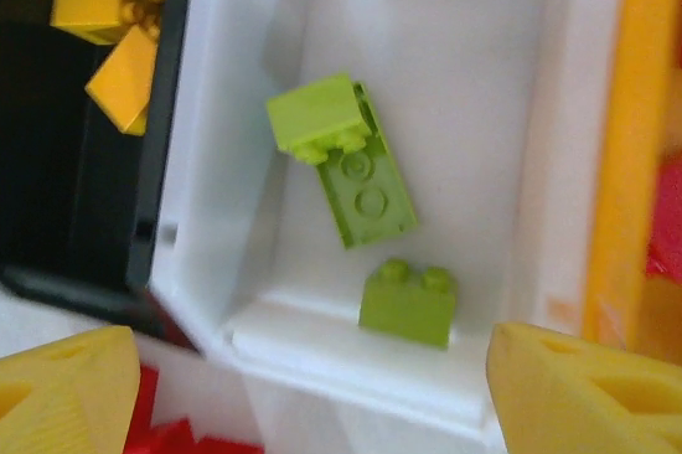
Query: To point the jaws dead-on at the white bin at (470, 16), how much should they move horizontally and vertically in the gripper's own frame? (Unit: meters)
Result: right by 0.067m, then up by 0.040m
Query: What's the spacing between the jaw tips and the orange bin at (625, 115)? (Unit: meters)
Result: 0.090m
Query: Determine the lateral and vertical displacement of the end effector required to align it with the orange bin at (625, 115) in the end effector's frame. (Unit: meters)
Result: right by 0.074m, then up by 0.033m
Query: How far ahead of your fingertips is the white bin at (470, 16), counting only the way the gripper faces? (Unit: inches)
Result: 5.5in
